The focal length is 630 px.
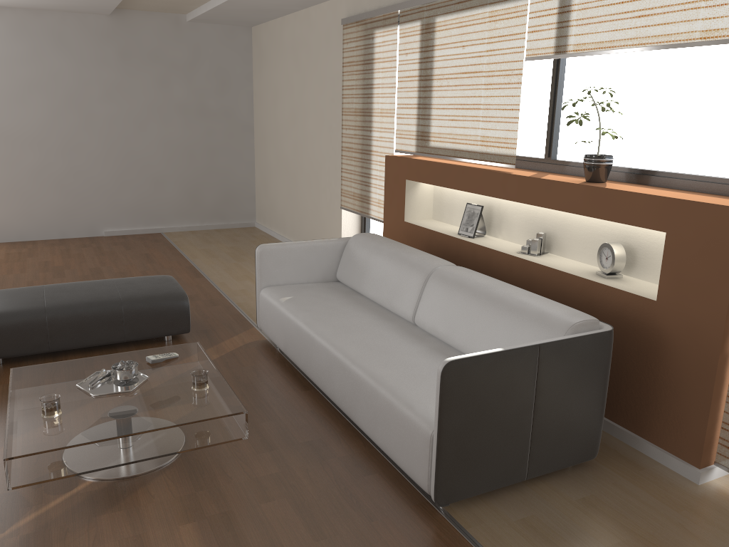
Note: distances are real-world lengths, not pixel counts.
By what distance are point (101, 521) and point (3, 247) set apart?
5.52 m

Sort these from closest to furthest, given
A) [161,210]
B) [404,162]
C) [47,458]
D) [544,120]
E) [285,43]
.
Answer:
[47,458]
[544,120]
[404,162]
[285,43]
[161,210]

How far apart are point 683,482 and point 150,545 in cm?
221

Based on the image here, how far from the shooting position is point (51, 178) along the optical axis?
723cm

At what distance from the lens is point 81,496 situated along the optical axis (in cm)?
255

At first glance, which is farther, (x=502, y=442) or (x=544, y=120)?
(x=544, y=120)

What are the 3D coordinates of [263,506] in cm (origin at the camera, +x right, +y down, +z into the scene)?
(-40, 93, 252)

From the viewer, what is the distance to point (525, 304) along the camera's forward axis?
289 centimetres

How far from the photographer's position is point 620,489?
8.81 feet

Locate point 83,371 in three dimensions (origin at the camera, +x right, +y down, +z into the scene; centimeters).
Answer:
(-134, 47, 302)

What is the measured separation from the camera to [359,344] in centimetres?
321

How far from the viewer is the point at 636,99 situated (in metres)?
3.26

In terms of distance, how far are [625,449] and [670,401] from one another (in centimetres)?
34

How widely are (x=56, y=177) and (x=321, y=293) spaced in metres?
4.69

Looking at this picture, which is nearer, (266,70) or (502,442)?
(502,442)

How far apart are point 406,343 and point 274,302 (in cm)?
107

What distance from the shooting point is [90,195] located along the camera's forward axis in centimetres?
745

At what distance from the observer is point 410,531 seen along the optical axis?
238 centimetres

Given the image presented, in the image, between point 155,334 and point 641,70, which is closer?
point 641,70

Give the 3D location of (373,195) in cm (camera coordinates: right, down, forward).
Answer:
(8, -66, 536)

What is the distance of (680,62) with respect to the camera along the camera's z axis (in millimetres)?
3016

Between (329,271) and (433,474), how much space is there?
223 centimetres

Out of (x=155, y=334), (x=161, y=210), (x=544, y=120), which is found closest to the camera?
(x=544, y=120)
